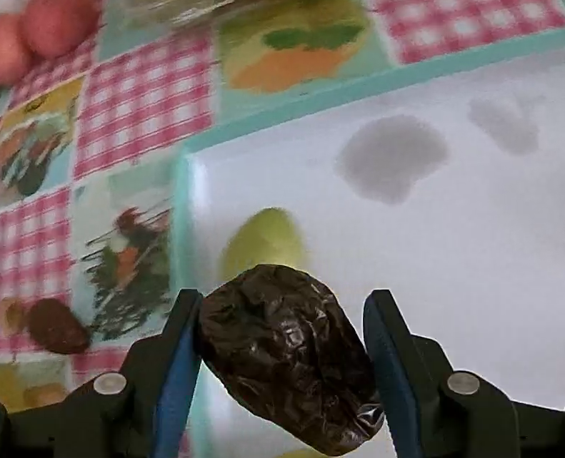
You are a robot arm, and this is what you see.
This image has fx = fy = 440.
lens-to-surface at column 68, row 323 distance:
9.6 inches
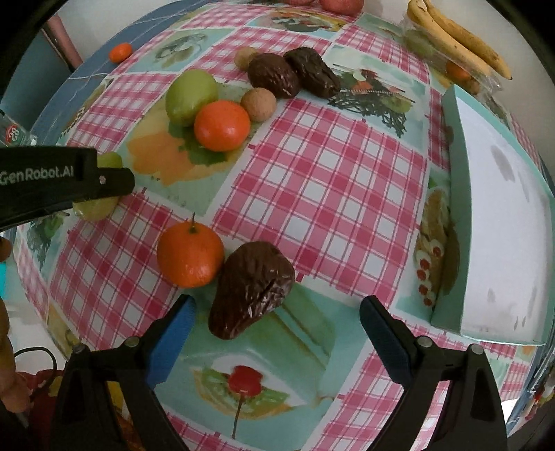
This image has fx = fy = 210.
lens-to-surface at column 190, row 292 distance:
4.7 inches
